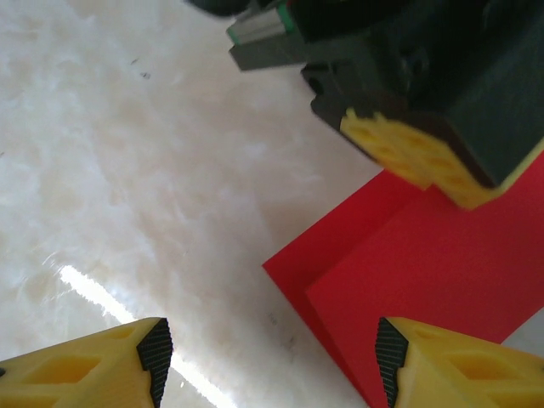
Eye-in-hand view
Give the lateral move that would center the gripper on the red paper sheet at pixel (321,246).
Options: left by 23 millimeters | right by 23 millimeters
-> right by 23 millimeters
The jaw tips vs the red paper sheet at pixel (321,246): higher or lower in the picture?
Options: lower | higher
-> lower
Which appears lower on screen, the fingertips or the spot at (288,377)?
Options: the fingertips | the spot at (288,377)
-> the spot at (288,377)
